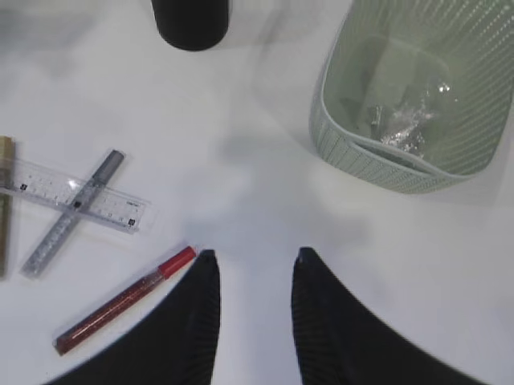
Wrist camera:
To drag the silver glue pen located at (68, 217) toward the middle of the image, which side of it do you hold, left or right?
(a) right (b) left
(a)
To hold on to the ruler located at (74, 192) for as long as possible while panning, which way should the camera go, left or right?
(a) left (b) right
(a)
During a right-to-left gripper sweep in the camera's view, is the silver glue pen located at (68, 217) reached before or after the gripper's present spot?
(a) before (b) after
(b)
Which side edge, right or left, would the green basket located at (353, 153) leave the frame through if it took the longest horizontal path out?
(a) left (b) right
(a)
